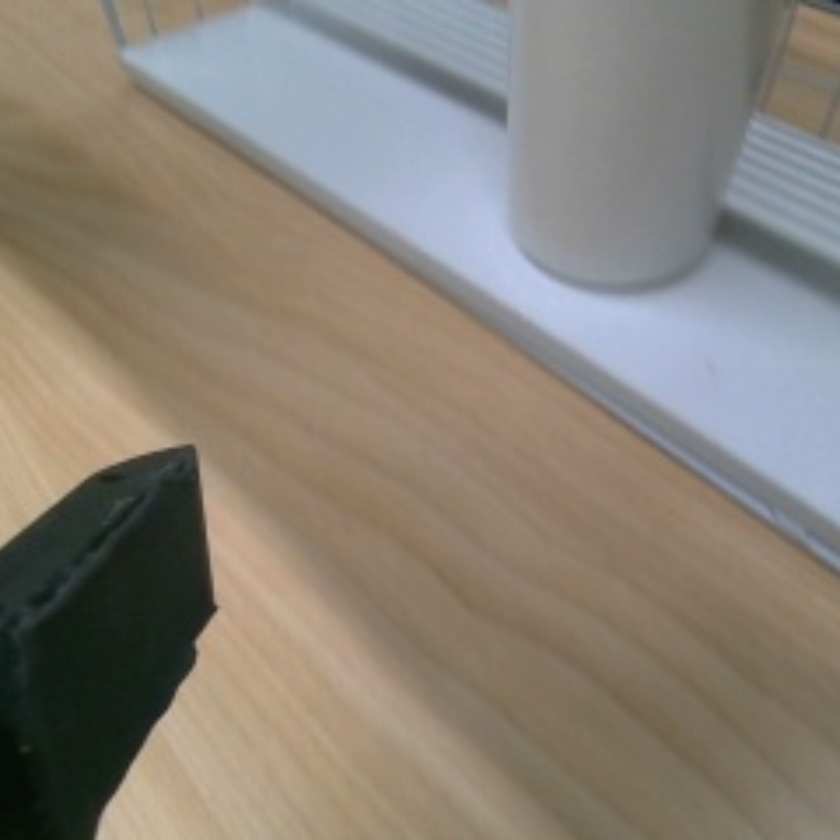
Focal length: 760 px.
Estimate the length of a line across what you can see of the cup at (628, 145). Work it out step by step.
True size ≈ 6.1 cm
Endpoints: (512, 145), (740, 145)
Apparent size = 740 − 512 = 228 px
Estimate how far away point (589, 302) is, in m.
0.23
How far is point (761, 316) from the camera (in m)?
0.23
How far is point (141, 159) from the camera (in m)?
0.30
